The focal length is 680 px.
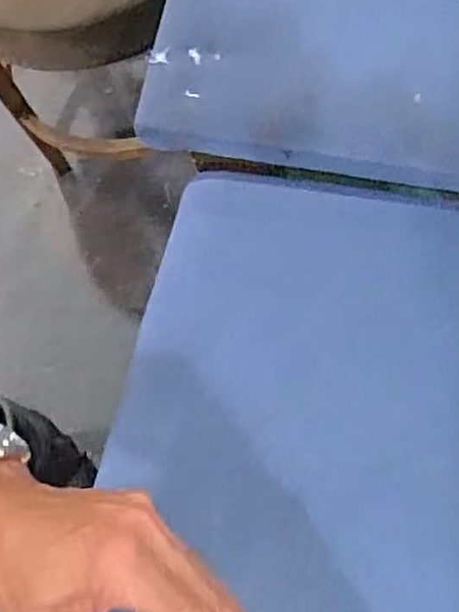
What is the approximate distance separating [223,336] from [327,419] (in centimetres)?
10.6

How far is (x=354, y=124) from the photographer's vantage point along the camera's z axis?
0.54 m

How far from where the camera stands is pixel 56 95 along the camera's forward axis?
4.702ft

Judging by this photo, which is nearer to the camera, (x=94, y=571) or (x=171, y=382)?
(x=94, y=571)

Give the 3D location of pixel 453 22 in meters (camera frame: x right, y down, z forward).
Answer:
(0.195, -0.246, 0.554)

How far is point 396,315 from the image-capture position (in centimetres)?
55.1

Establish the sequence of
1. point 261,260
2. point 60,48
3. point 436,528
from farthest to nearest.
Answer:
point 60,48, point 261,260, point 436,528

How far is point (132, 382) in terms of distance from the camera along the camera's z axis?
1.797ft

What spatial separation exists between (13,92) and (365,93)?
0.76m

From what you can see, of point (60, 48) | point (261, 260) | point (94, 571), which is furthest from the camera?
point (60, 48)

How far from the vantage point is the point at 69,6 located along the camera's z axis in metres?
0.83

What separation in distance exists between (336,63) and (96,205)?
89.6 centimetres

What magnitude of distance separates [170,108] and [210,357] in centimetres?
20.9

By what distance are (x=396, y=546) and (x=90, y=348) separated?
88.1cm

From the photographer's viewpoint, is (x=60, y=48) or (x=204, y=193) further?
(x=60, y=48)

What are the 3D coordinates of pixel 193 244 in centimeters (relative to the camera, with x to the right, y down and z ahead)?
(-2.8, -5.3, 57.7)

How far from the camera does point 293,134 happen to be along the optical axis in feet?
1.79

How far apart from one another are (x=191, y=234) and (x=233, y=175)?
2.59 inches

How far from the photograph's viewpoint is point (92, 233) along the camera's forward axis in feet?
4.50

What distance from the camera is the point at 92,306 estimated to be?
1.34 meters

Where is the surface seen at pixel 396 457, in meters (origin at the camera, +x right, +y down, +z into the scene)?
(0.131, 0.116, 0.527)

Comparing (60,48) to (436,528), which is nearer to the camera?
(436,528)

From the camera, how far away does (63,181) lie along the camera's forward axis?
138.7cm
